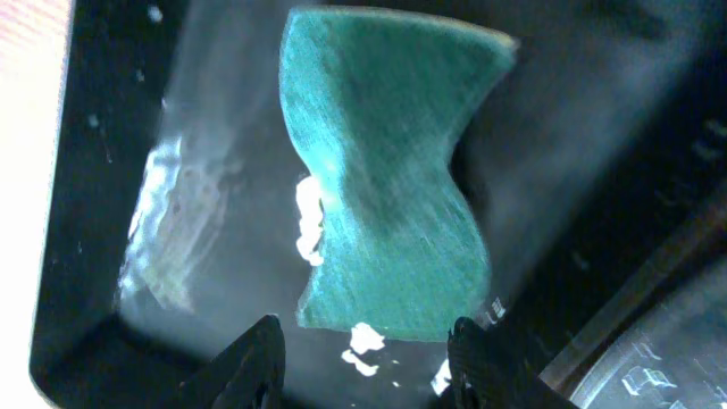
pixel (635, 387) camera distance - 0.173 m
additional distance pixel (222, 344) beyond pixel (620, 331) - 0.032 m
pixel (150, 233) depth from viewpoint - 0.173 m
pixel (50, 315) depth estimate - 0.152 m
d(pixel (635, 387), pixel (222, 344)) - 0.206 m
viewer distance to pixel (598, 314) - 0.163 m
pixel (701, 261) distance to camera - 0.150 m
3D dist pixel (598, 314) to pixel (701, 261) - 0.045 m
